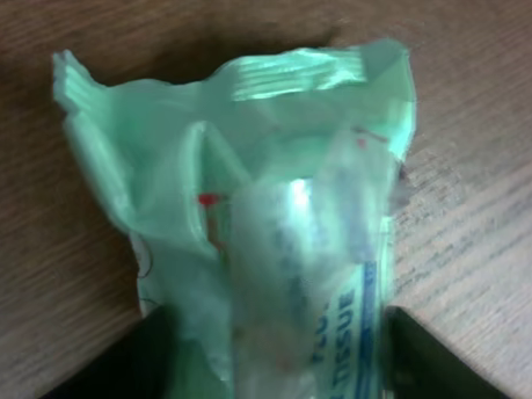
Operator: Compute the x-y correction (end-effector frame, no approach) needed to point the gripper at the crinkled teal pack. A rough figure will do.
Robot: Left: 19 millimetres; up: 48 millimetres
